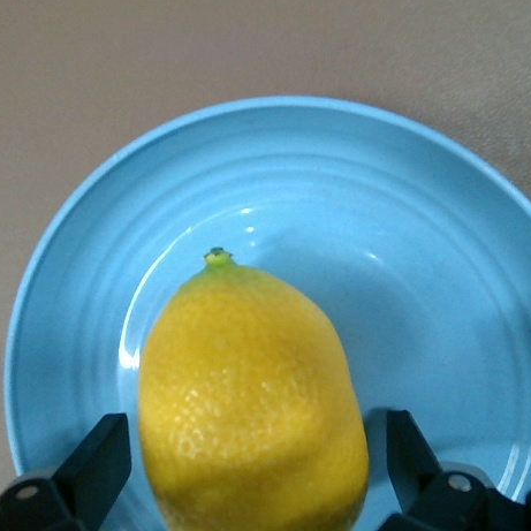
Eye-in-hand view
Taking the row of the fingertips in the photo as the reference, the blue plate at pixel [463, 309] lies above it.
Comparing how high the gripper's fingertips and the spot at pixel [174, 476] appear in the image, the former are higher.
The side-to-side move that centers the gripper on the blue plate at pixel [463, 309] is 6.6 centimeters to the right.
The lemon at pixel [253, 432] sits 6.7 centimeters from the gripper's fingertips.
